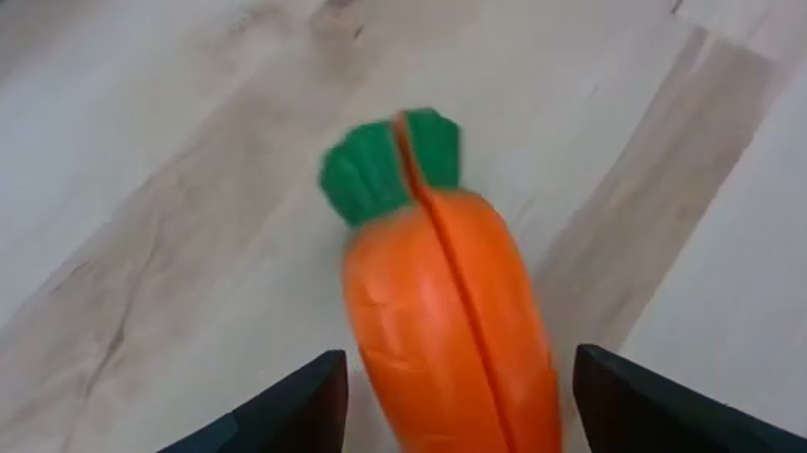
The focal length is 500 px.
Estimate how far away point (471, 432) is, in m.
0.084
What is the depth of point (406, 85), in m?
0.149
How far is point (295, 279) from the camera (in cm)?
13.1
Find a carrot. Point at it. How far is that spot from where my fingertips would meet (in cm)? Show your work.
Where the fingertips would meet: pixel (458, 370), depth ≈ 11.0 cm
Carrot: pixel (446, 347), depth ≈ 8.4 cm
Forward = object depth − fingertip depth = 8.4 − 11.0 = -2.6 cm
Right of the fingertips ≈ -0.4 cm
Down from the fingertips ≈ -0.8 cm
Distance = √(forward² + right² + down²) = √((-2.6)² + (-0.4)² + (-0.8)²) = 2.7 cm
